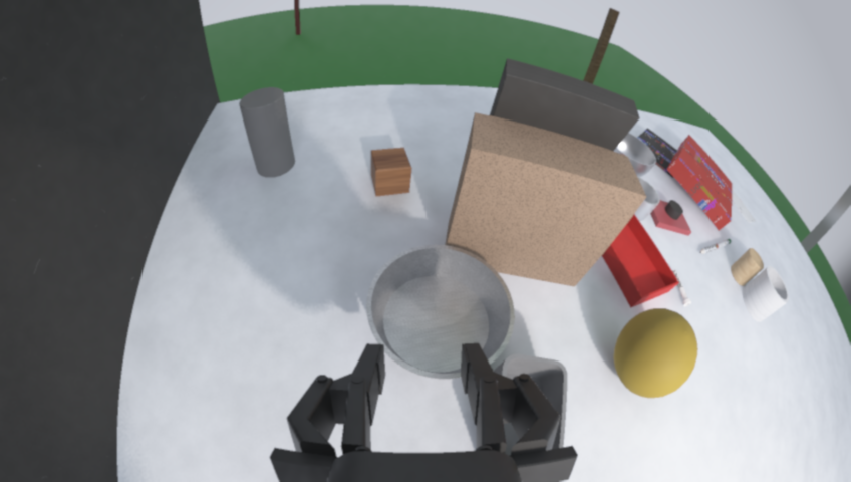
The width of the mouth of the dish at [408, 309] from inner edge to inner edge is 90mm.
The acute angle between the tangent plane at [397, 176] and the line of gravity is 0°.
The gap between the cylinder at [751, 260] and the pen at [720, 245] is 30mm.
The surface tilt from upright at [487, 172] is 0°.
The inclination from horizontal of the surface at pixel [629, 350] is 80°.
